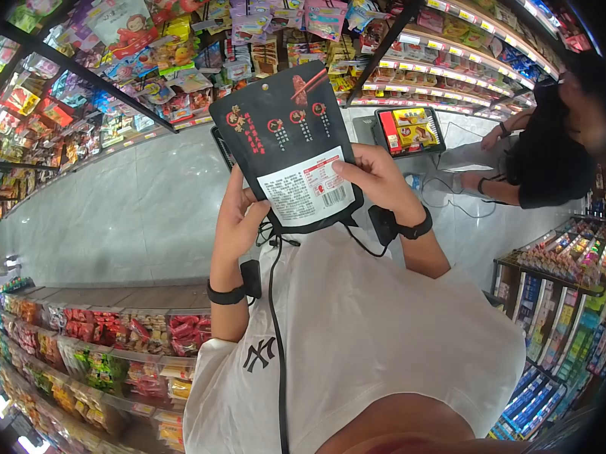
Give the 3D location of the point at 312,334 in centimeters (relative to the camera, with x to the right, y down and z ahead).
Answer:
(1.2, 12.1, 24.4)

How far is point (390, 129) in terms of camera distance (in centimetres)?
111.1

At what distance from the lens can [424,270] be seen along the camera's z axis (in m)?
0.358

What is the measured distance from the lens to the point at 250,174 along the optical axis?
307 millimetres

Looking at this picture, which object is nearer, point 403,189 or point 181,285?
point 403,189

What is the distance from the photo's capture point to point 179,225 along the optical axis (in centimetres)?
138.9

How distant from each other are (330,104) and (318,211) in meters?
0.147

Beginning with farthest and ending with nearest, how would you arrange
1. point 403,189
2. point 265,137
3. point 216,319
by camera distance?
1. point 216,319
2. point 403,189
3. point 265,137

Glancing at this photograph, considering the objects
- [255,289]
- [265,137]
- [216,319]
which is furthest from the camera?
[255,289]

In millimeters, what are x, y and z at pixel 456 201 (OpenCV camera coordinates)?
(1077, -176, 1365)

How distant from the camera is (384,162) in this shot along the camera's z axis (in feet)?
0.963

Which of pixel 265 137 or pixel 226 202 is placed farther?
pixel 226 202

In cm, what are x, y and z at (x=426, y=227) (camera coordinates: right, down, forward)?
(19.5, 0.0, 33.0)

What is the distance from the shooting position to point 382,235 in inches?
15.10

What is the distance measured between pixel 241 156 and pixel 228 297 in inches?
8.40

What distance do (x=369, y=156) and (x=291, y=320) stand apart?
23.8 cm

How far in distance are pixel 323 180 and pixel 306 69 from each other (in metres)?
0.151

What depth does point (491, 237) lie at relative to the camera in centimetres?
137.3

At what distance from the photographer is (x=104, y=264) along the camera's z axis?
50.58 inches

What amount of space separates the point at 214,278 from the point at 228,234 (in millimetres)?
78

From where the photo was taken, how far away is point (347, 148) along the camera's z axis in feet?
0.986

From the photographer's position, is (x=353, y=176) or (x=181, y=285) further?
(x=181, y=285)

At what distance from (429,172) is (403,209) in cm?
121.3
